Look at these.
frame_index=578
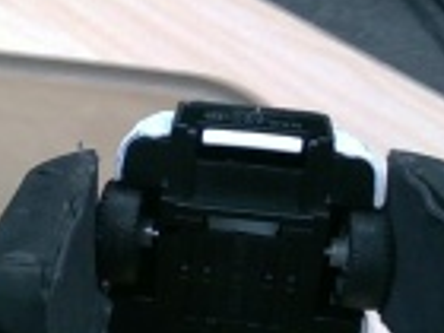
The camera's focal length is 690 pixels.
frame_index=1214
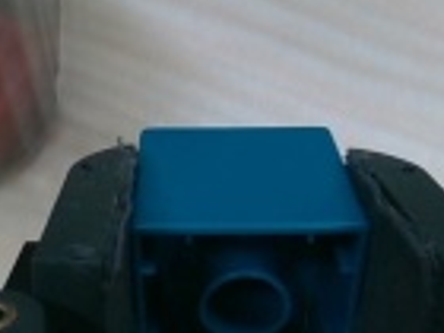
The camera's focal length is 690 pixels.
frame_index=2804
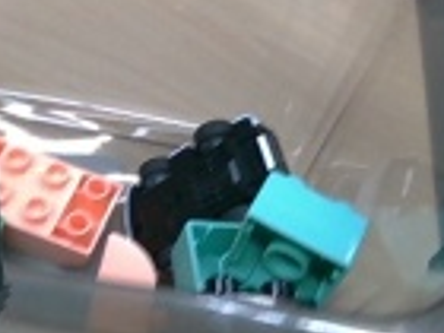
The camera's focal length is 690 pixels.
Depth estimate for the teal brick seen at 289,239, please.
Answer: About 19.9 cm from the camera.
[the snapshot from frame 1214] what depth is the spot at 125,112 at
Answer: 20.0 cm, roughly.
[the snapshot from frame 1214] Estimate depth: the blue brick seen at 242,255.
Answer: Estimated at 8.9 cm.
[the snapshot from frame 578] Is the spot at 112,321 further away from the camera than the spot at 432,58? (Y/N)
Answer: N
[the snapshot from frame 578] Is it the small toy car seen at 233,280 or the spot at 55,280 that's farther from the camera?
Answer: The small toy car seen at 233,280 lies farther out.
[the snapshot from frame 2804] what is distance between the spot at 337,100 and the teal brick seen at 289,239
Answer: Roughly 8.5 cm.
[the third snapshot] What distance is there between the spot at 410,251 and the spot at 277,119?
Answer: Just about 14.0 cm.
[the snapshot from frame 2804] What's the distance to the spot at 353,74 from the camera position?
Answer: About 25.4 cm from the camera.
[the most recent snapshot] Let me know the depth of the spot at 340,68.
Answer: The depth is 26.4 cm.
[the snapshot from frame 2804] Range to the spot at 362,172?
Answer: The camera is 22.1 cm from the spot at 362,172.
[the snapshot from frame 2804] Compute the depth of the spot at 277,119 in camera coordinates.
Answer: Close to 30.1 cm.
